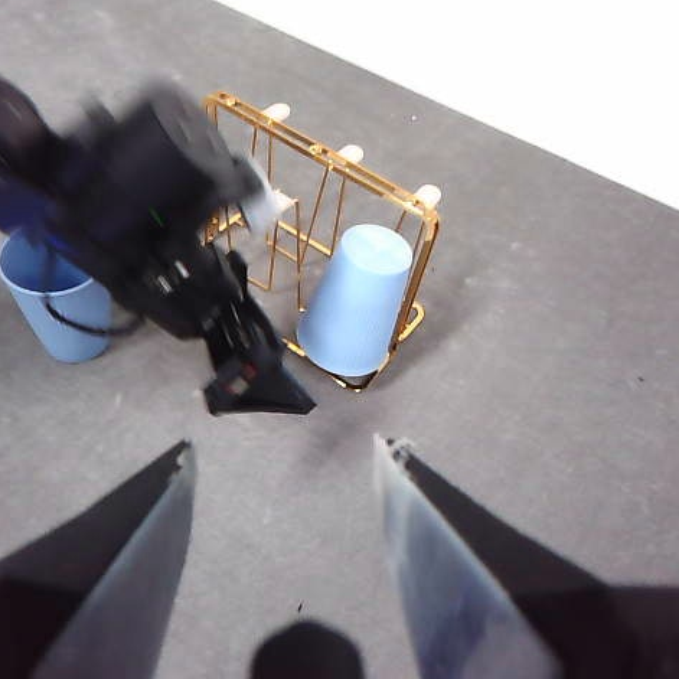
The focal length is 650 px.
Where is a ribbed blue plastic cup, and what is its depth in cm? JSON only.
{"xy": [346, 326], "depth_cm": 51.0}
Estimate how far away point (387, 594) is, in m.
0.476
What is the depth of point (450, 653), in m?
0.094
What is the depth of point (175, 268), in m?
0.358
